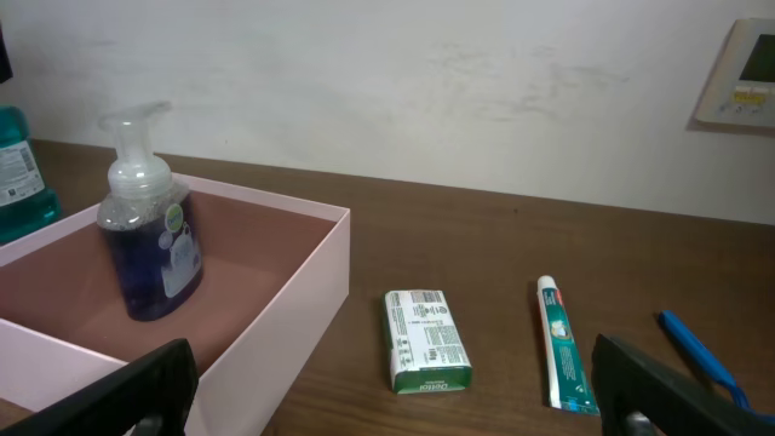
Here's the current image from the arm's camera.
[request] Is 0.1 m more than the distance from the fingertips to the bottle located at (x=143, y=213)?
Options: No | Yes
[reply] No
[request] Determine if the end effector, advanced 0.06 m along its pointing direction, would still be short of the green-and-white carton located at (x=429, y=359).
Options: Yes | No
[reply] Yes
[request] How far sideways must you move the gripper to be aligned with the green-and-white carton located at (x=429, y=359)?
Options: right by 0.031 m | left by 0.031 m
[reply] right by 0.031 m
